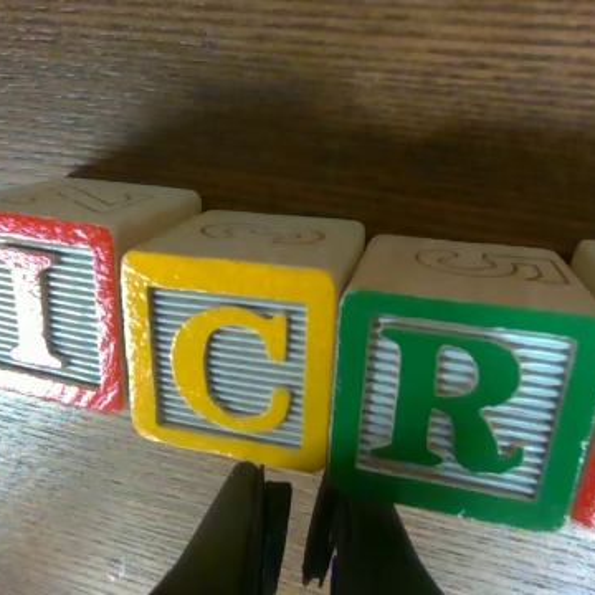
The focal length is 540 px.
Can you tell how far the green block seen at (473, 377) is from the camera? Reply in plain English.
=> 63 mm.
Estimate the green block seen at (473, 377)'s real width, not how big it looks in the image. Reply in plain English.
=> About 30 mm across.
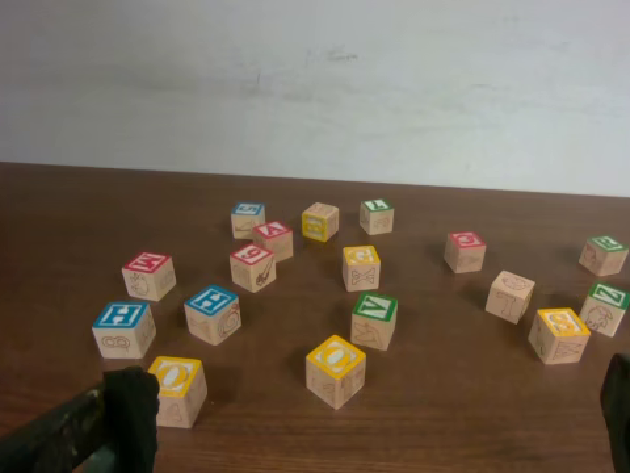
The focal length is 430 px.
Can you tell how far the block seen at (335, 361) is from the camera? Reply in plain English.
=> 287 mm.
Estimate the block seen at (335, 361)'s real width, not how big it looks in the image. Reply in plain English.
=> About 43 mm across.
